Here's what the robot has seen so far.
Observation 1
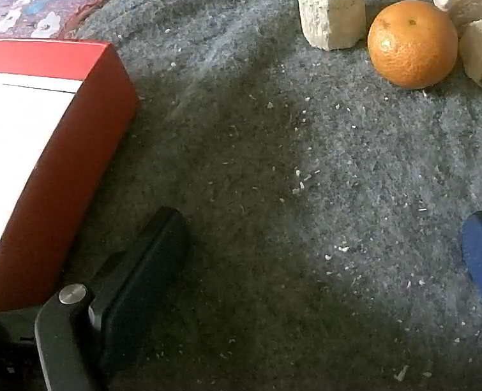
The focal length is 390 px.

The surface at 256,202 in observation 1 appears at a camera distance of 4.9 inches.
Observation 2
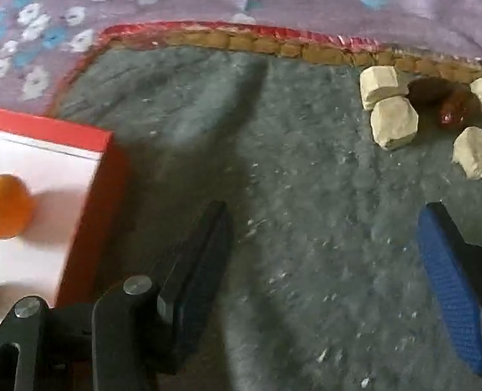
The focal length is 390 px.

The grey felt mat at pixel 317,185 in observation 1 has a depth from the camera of 4.9 inches.
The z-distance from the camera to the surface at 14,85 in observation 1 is 4.8 inches.
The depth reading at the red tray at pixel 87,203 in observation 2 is 6.2 inches.
